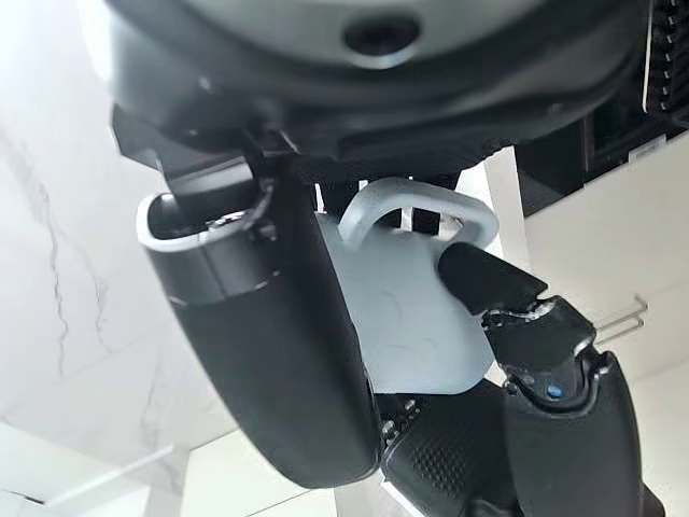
How far is the spot at pixel (x=510, y=442) from where the picture was taken?
Answer: roughly 4.8 inches
What distance separates the spot at pixel (x=429, y=346) from the camera?
Answer: roughly 5.3 inches
what depth is the spot at pixel (x=126, y=145) at
Answer: roughly 2.5 inches
